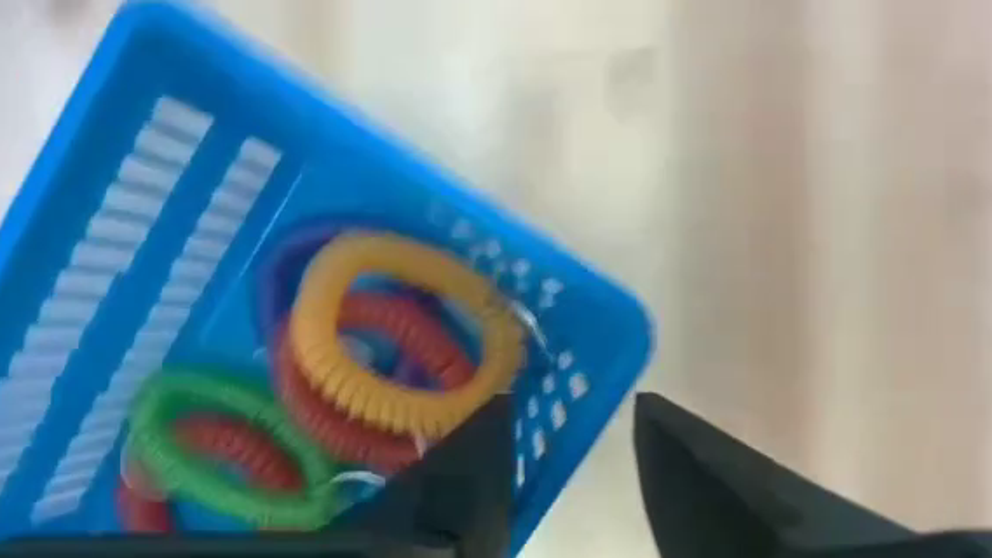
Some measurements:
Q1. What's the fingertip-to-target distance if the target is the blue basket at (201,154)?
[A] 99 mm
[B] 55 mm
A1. [A]

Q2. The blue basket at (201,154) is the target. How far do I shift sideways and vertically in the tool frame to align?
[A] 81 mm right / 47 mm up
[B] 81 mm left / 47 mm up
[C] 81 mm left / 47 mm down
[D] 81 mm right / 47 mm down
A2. [B]

